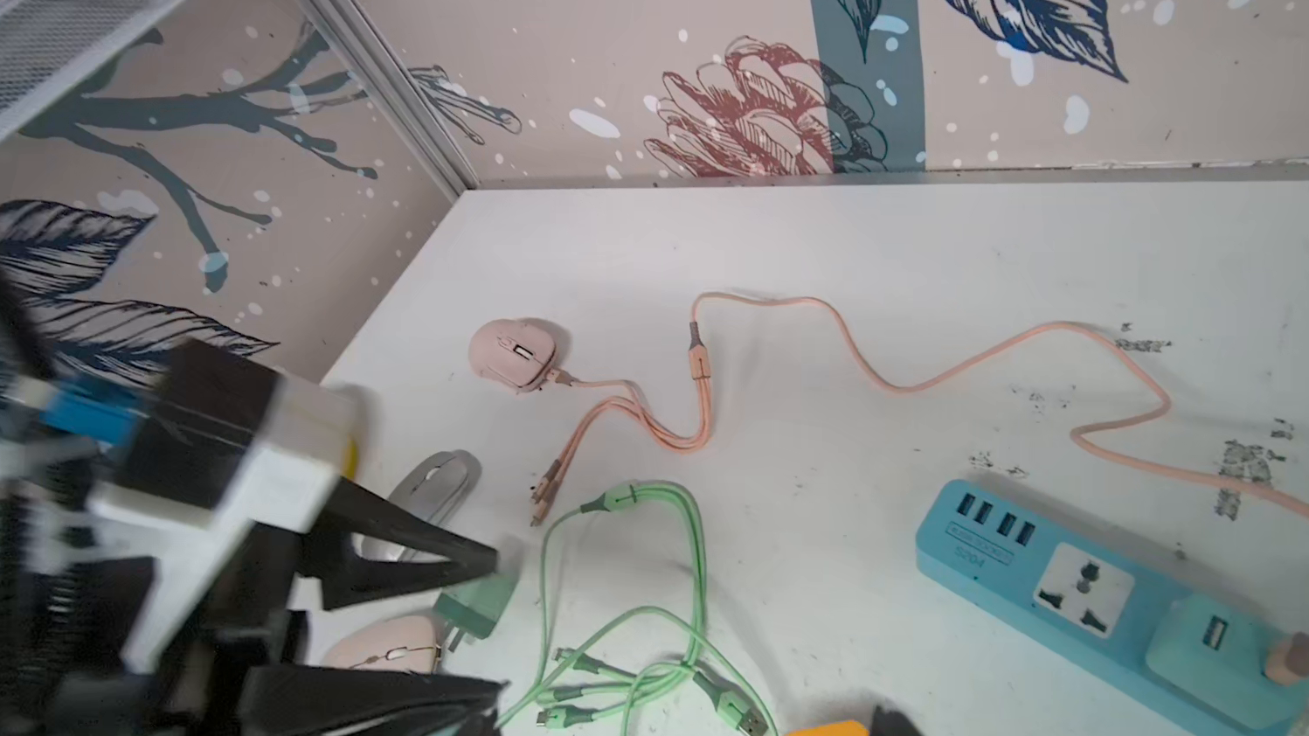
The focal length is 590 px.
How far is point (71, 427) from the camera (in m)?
0.15
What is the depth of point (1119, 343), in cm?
37.8
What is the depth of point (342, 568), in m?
0.25
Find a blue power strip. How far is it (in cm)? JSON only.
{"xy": [1023, 568], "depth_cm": 30.2}
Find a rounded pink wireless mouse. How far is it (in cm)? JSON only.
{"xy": [512, 355], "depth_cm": 54.1}
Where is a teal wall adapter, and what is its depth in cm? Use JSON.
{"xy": [1210, 653], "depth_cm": 22.2}
